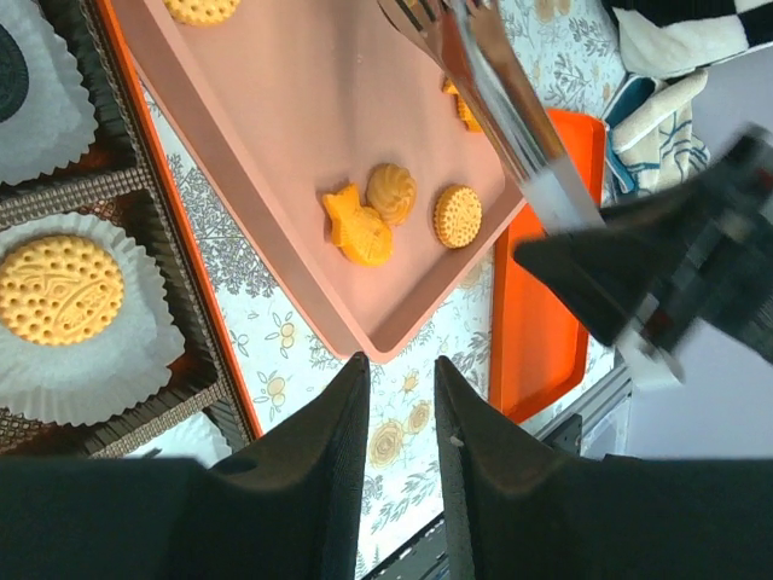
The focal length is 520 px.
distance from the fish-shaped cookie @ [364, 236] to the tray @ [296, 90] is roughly 9.1 centimeters
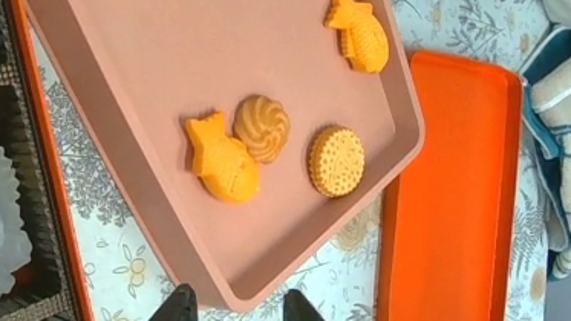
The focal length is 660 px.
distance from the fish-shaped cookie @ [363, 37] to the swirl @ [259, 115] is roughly 10.5 centimeters
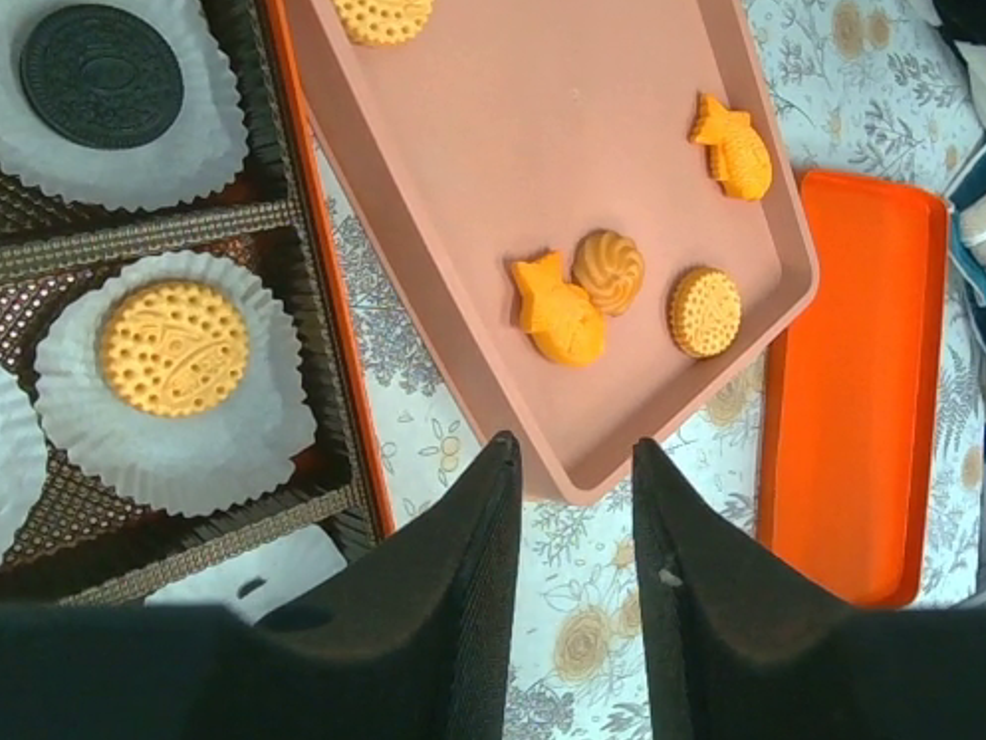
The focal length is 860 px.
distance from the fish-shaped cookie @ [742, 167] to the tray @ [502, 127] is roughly 14.7 centimeters
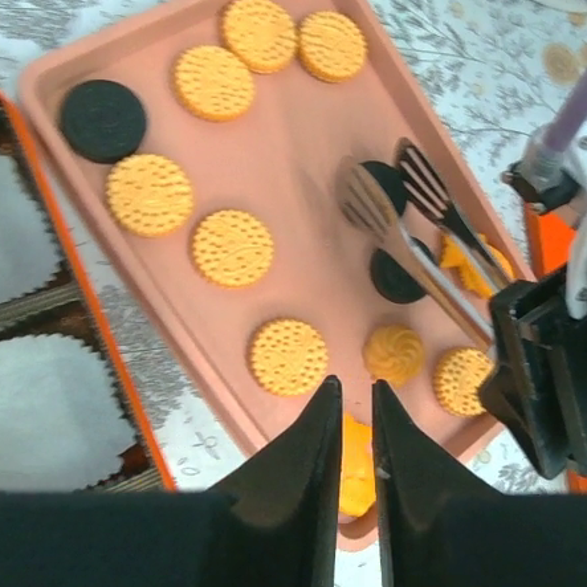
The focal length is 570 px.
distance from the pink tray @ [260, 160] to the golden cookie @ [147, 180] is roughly 7.3 centimeters
